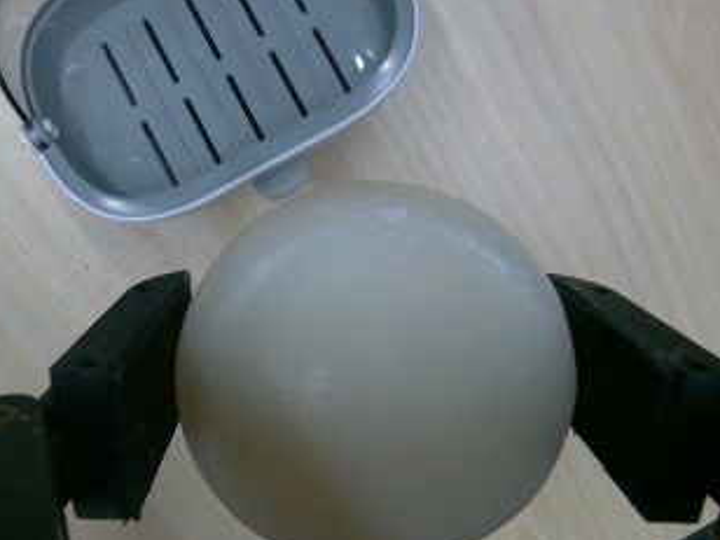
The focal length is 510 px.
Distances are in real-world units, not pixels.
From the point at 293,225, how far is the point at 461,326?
2.9cm

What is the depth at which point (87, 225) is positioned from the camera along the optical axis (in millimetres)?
202

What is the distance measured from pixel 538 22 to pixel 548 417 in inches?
7.51

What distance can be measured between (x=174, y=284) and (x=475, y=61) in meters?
0.176

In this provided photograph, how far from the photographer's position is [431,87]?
0.216 metres

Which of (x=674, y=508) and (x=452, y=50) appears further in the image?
(x=452, y=50)

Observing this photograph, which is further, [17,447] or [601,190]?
[601,190]

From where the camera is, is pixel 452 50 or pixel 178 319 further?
pixel 452 50

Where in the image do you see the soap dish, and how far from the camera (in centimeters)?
[204, 92], 18.1 centimeters

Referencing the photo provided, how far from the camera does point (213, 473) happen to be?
82mm

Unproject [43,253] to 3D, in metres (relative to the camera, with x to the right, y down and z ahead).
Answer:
(-0.132, -0.007, 0.202)

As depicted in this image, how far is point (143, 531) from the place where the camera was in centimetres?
23.6

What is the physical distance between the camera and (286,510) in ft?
0.267

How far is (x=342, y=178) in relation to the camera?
0.217 meters

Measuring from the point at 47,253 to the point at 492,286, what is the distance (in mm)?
195

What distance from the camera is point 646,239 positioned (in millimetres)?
247

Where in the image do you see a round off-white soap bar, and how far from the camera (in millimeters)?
(377, 365), 76 millimeters

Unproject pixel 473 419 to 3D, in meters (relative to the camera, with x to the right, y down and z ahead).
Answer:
(0.017, 0.023, 0.079)

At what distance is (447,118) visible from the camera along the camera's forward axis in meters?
0.220
